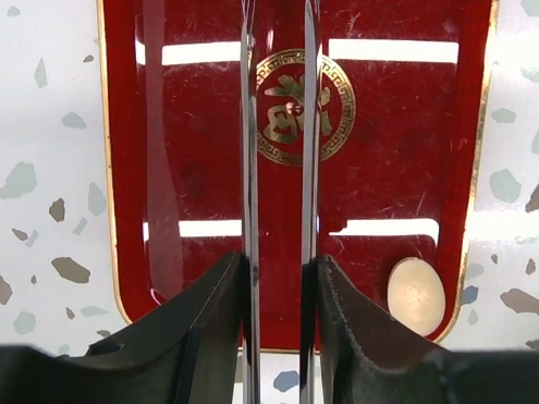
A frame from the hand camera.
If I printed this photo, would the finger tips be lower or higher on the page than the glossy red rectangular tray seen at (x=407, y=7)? lower
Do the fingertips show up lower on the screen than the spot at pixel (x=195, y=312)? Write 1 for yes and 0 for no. 0
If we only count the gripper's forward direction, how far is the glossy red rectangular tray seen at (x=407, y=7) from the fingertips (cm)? 11.0
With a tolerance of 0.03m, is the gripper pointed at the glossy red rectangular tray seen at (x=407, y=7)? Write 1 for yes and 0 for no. 0
